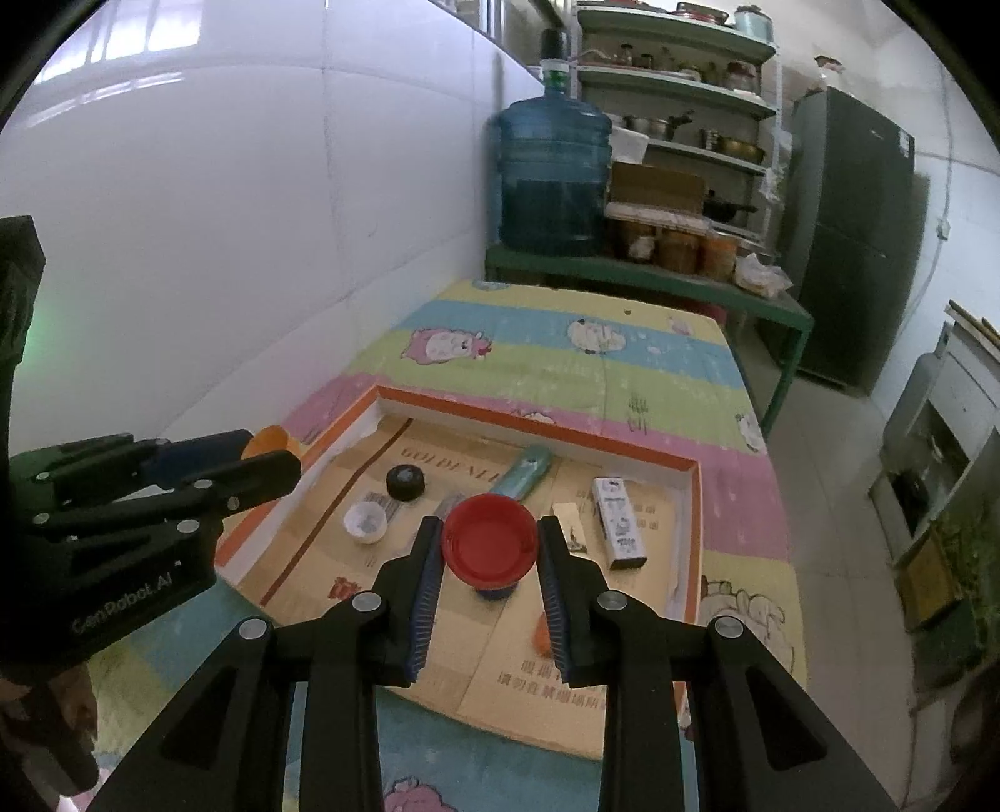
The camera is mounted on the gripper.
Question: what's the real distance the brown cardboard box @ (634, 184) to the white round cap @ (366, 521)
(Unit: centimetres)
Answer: 93.8

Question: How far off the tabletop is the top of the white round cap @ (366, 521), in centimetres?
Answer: 1.6

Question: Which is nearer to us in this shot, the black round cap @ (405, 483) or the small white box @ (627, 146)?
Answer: black round cap

